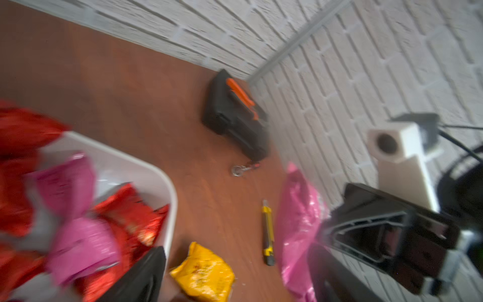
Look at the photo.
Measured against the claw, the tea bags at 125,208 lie left.
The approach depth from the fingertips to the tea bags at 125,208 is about 104 mm.
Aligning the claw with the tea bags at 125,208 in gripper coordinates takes 149 mm left and 73 mm down.
